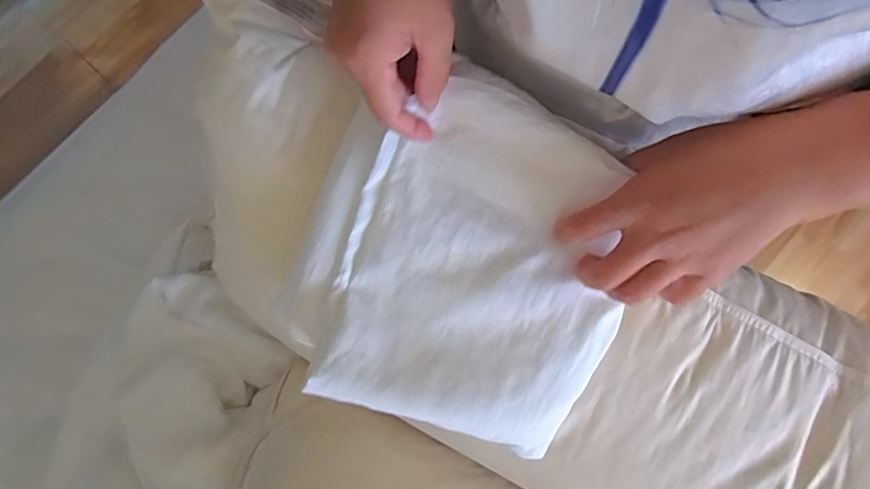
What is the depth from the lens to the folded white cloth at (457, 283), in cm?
33.0
